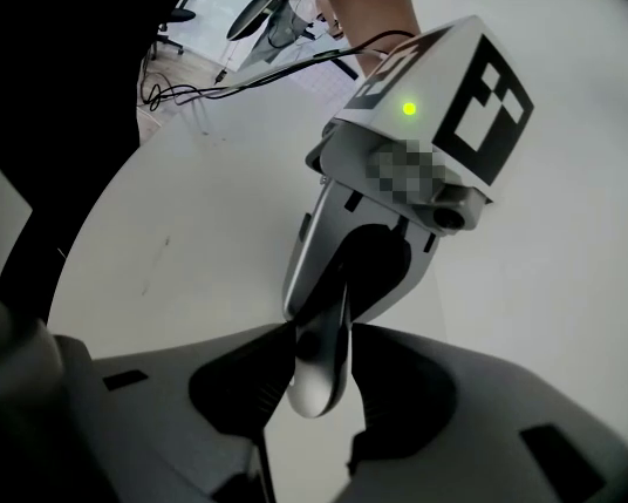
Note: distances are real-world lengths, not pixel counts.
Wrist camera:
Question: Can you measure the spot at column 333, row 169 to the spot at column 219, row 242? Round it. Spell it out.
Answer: Four inches

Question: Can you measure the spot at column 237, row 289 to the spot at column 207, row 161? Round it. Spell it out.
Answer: Five inches

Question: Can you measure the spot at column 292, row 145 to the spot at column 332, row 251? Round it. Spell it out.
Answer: Eight inches

